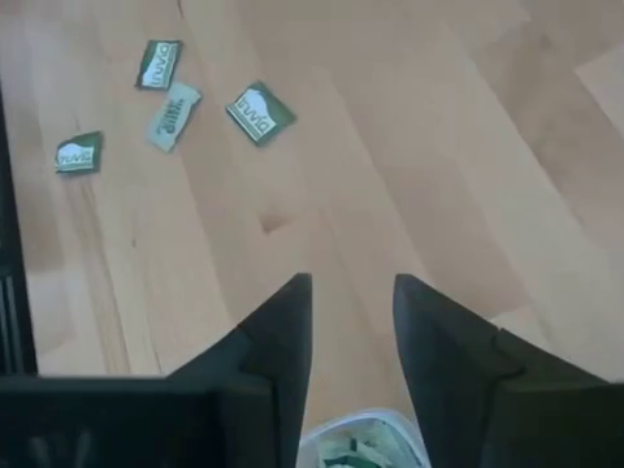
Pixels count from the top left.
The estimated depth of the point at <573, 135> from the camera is 26.2 centimeters.
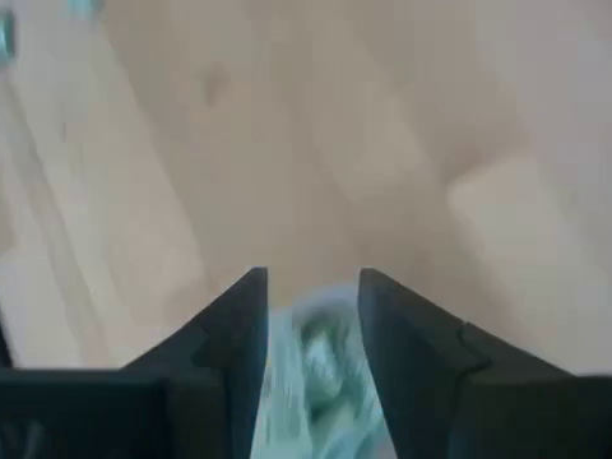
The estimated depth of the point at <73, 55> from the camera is 28.5 centimeters.
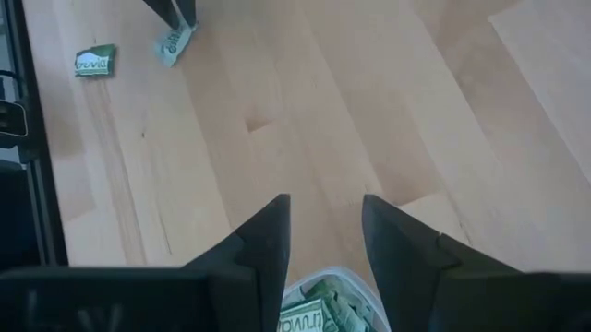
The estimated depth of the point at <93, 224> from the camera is 30.9 centimeters.
